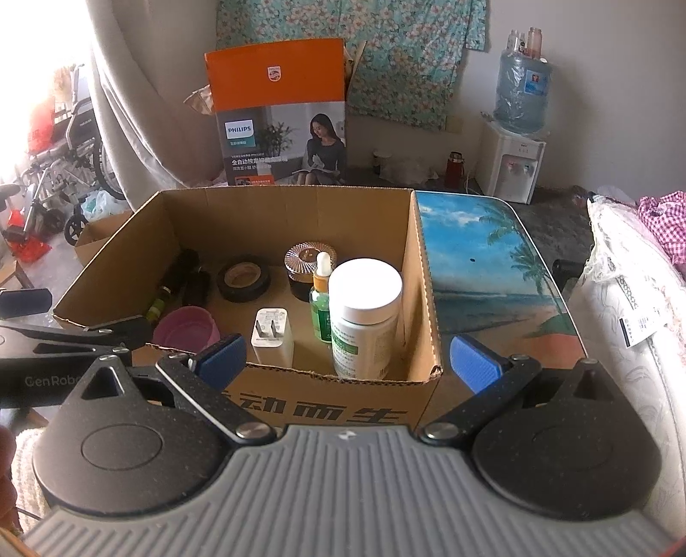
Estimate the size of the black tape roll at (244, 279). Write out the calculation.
Actual span ≈ 6.4 cm
Edge pixels: (217, 286), (269, 272)
Span in the image = √((269 − 217)² + (286 − 272)²) = 54 px
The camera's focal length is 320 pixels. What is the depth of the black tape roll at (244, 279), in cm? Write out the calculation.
Depth = focal length × actual span ÷ span in the image = 320 × 6.4 ÷ 54 = 37.9 cm
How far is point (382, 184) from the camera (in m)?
1.585
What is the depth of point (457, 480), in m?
0.042
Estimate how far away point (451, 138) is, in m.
1.544
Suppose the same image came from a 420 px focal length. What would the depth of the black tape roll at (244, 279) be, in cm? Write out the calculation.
Depth = focal length × actual span ÷ span in the image = 420 × 6.4 ÷ 54 = 49.8 cm
